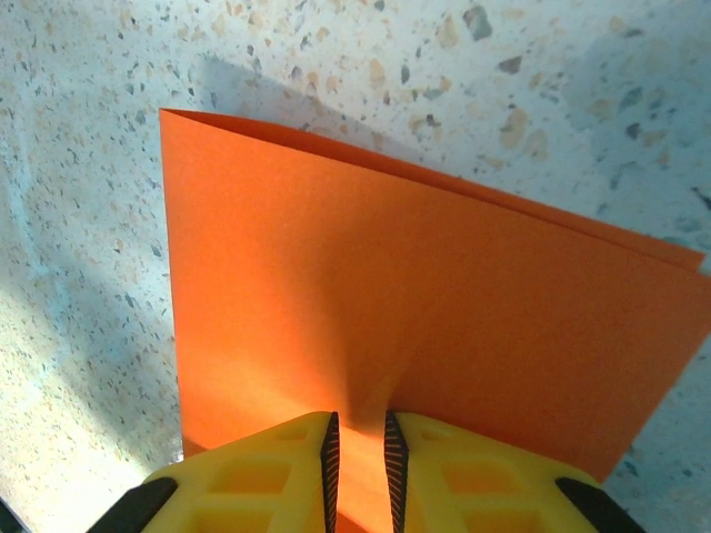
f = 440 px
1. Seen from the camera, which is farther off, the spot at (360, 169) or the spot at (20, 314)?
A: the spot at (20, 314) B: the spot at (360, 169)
A
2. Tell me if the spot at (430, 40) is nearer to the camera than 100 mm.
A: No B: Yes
B
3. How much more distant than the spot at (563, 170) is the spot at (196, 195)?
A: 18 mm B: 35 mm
B
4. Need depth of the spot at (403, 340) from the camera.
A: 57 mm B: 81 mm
B
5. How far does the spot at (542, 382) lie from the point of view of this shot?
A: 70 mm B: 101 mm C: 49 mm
A
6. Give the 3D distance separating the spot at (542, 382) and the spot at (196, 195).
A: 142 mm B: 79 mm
B
